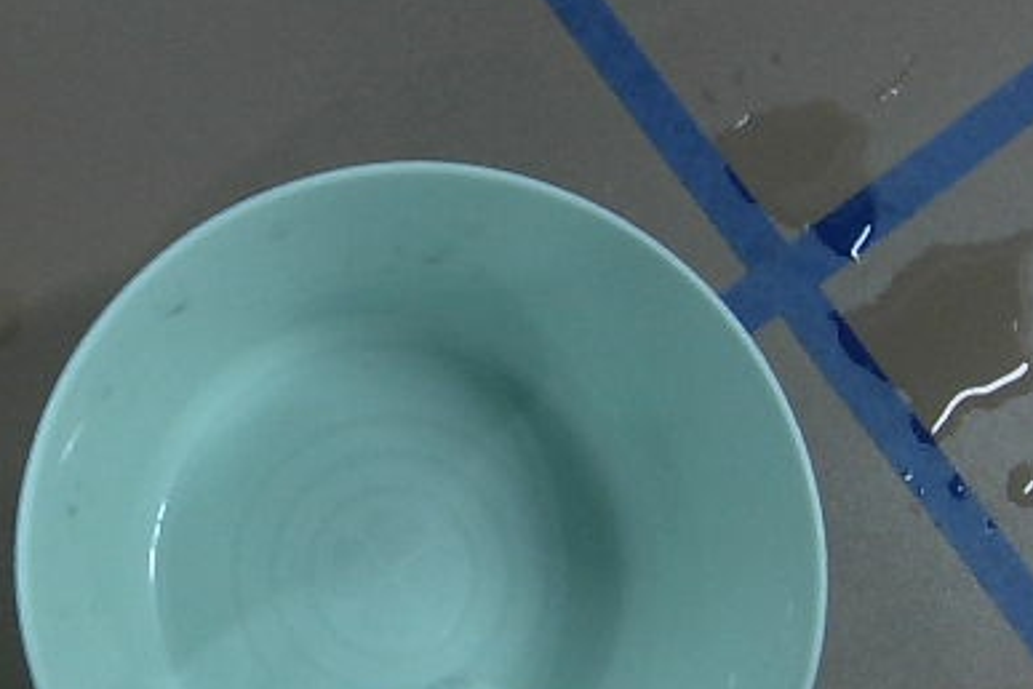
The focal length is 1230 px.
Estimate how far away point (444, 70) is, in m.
0.24
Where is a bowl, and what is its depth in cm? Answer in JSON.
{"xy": [417, 433], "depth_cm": 22.5}
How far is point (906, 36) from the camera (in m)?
0.25
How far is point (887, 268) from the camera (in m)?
0.24
